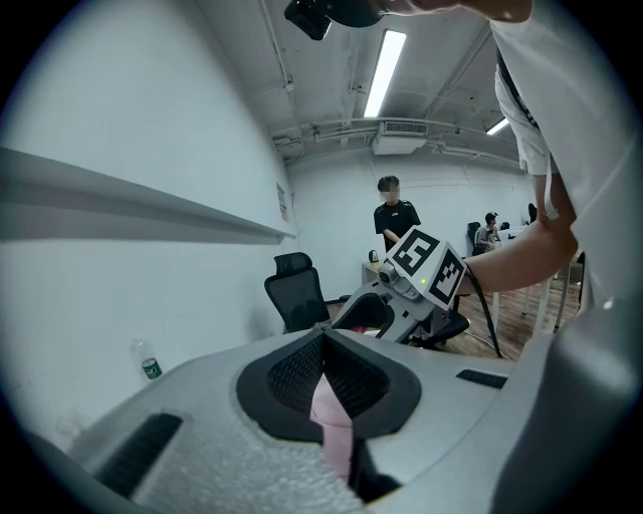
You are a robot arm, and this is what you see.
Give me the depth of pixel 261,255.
151 cm.
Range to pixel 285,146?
213 cm.
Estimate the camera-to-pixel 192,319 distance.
59 cm.
